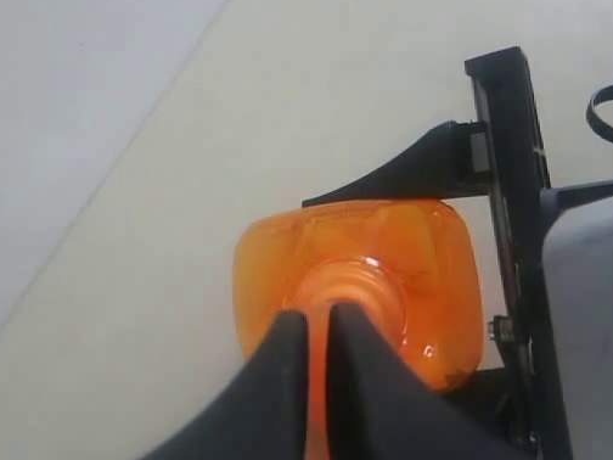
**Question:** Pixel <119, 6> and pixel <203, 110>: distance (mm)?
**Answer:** Best guess: 95 mm.

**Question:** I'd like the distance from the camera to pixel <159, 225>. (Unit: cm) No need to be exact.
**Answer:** About 44 cm.

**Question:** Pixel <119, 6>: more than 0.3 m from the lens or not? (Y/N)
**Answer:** Y

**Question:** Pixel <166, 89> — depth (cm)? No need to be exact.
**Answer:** About 49 cm.

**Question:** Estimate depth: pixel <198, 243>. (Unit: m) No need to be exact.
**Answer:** It's 0.43 m away.

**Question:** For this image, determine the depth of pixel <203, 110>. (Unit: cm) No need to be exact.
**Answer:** That's 48 cm.

